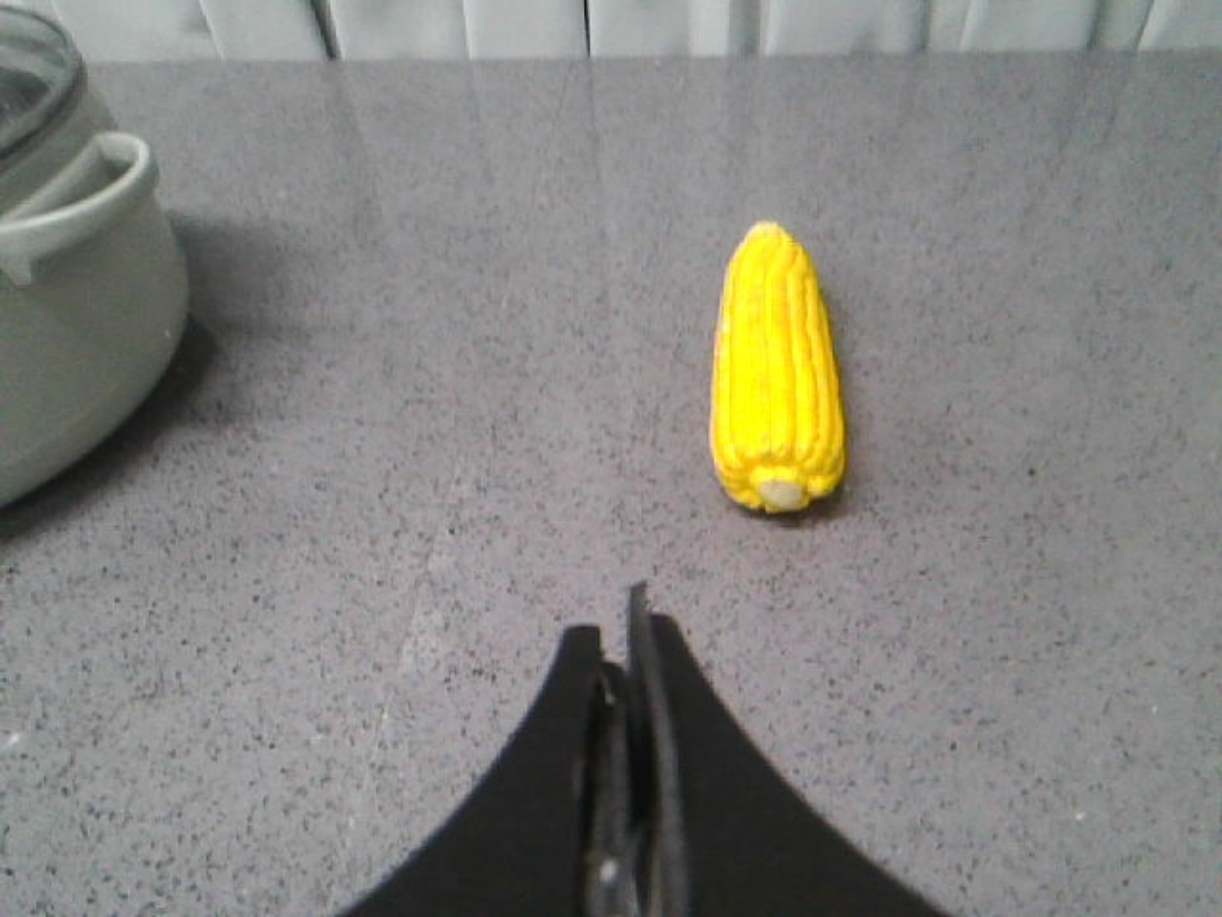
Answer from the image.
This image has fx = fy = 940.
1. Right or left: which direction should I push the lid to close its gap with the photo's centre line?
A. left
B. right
B
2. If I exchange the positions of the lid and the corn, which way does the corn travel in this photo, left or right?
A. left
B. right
A
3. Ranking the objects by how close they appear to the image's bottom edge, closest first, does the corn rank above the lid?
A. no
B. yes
B
